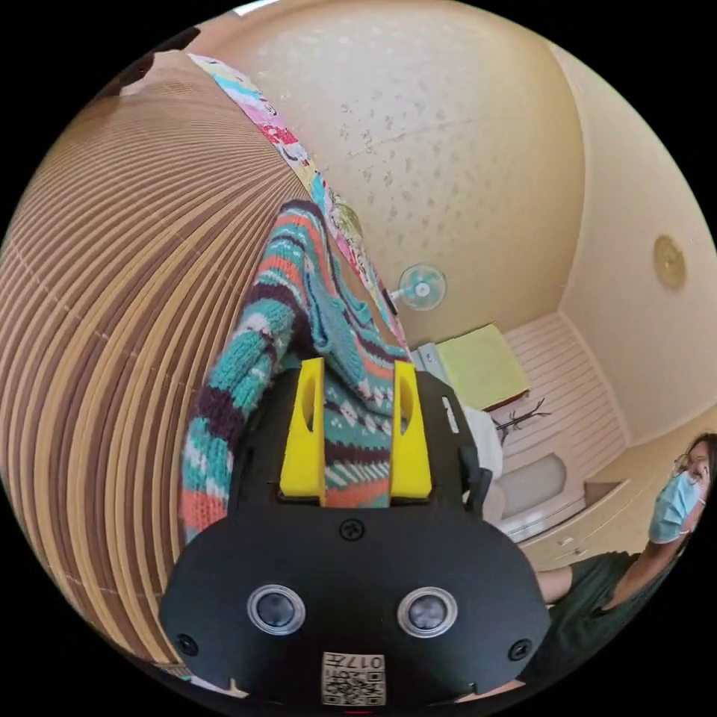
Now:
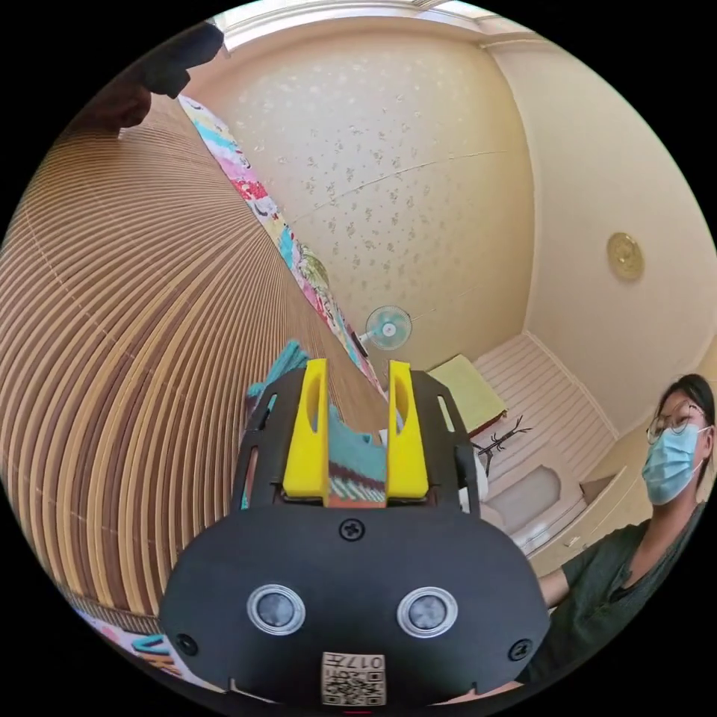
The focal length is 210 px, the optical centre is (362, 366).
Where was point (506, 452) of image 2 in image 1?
[521, 432]
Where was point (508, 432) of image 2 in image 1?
[527, 412]
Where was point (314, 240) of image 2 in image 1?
[347, 189]
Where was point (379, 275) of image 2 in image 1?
[415, 231]
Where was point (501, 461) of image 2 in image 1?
[515, 441]
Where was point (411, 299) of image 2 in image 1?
[447, 259]
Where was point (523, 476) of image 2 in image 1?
[534, 459]
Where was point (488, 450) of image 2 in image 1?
[505, 427]
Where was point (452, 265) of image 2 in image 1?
[495, 229]
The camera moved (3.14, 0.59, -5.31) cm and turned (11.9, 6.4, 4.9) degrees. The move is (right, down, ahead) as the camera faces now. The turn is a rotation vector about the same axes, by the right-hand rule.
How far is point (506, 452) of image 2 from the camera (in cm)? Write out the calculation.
Same point in image 1: (521, 432)
Lens distortion: too large to triangulate
Estimated depth ≈ 241.8 cm
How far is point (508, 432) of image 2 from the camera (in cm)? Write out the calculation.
Same point in image 1: (527, 412)
Lens distortion: too large to triangulate
Estimated depth ≈ 254.8 cm
